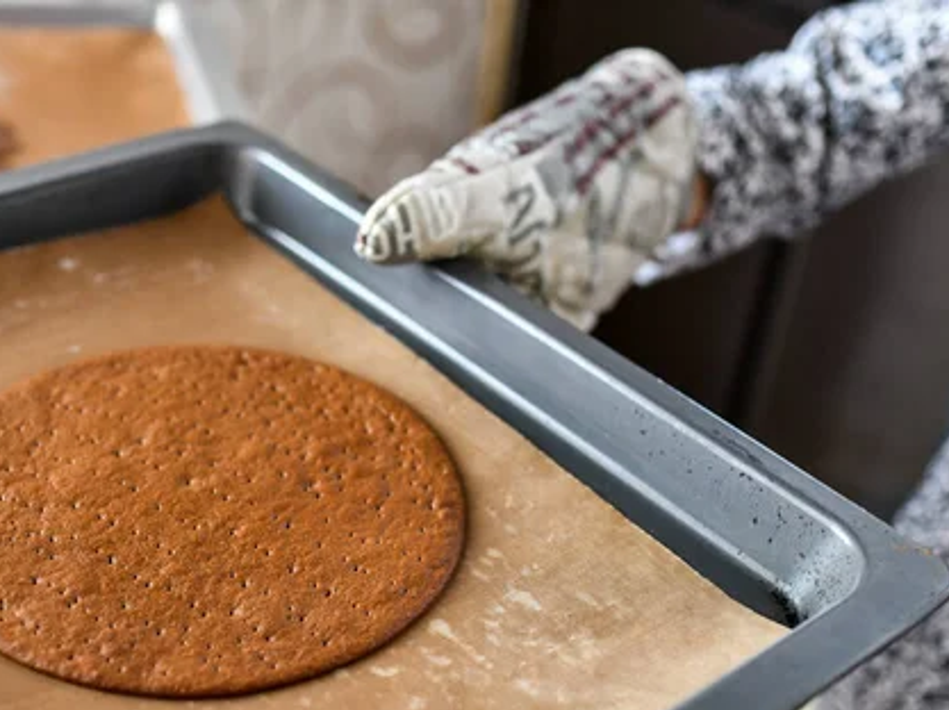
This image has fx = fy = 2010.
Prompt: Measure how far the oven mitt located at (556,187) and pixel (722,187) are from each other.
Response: approx. 115 millimeters

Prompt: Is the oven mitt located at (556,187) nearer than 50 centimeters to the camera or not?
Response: no

